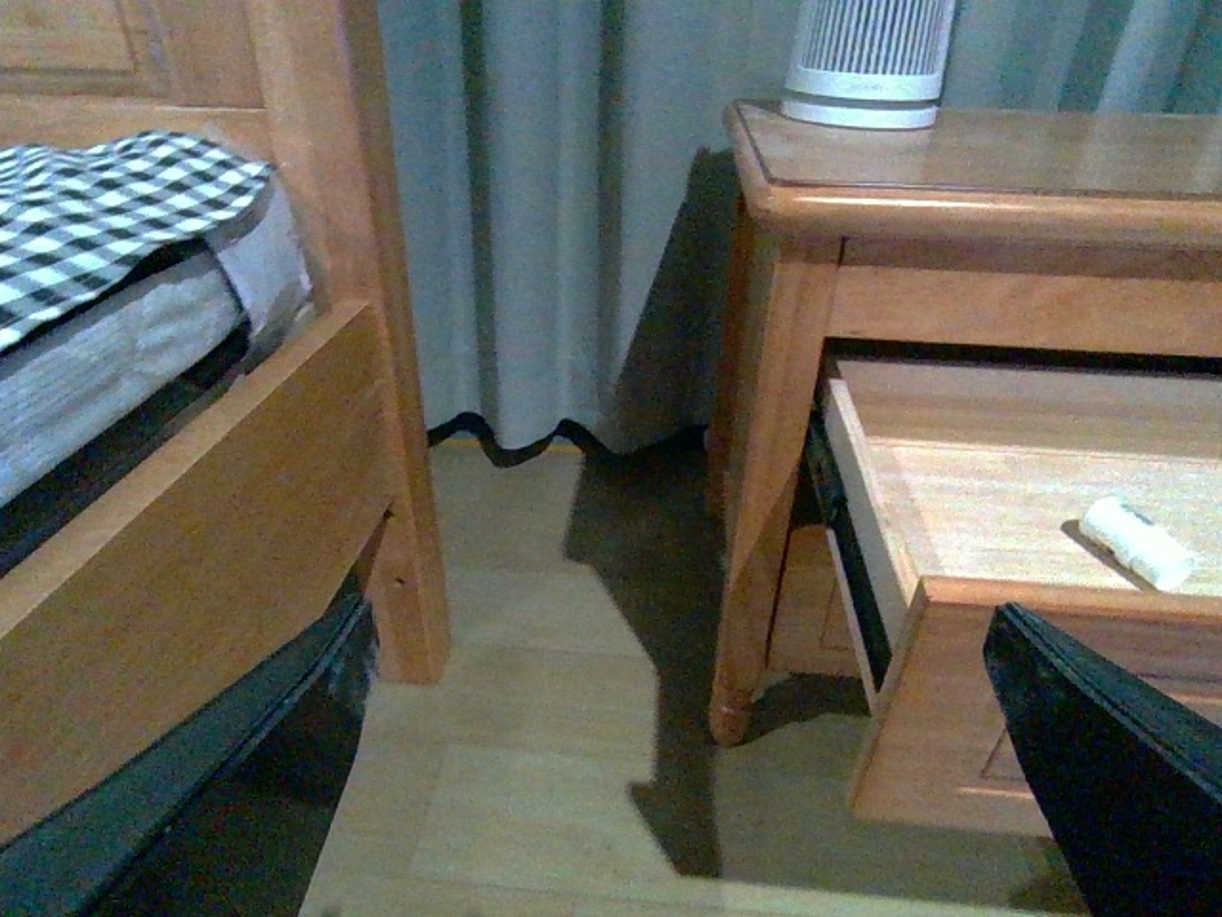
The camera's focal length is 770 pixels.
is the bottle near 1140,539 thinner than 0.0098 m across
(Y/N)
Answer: N
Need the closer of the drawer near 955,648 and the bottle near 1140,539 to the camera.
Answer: The drawer
